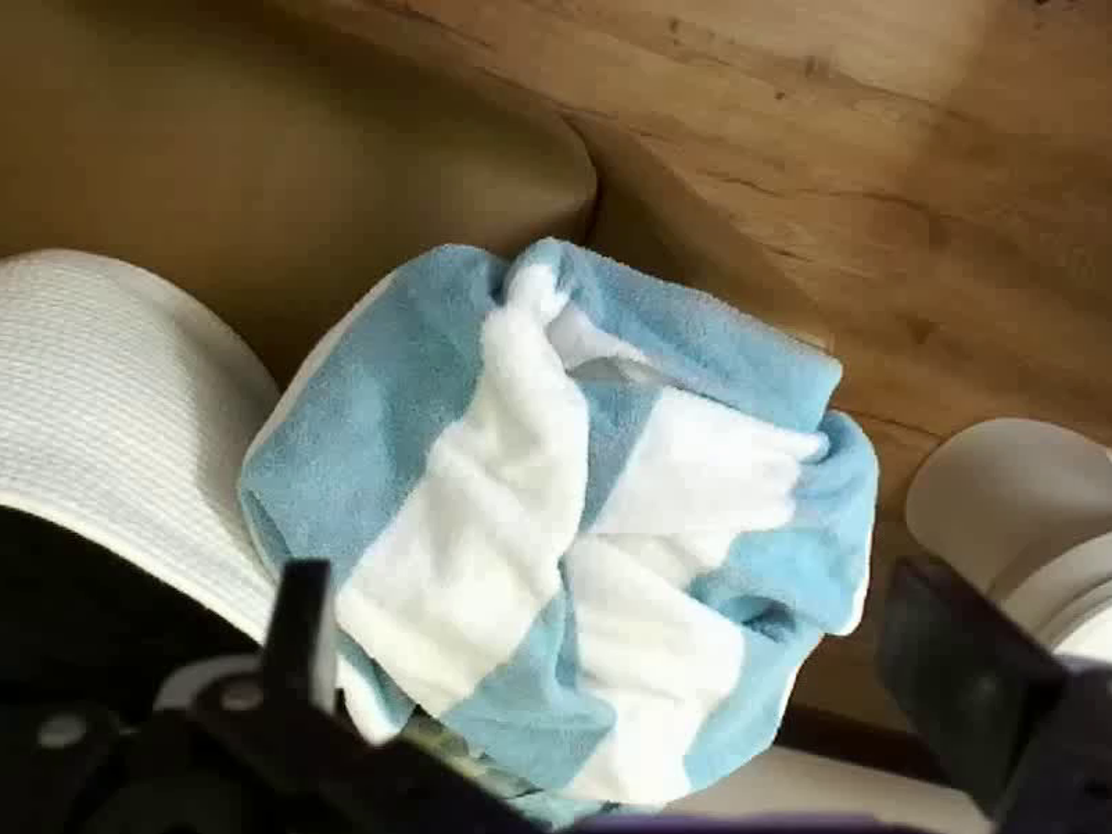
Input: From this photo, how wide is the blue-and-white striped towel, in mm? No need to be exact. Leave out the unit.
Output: 368
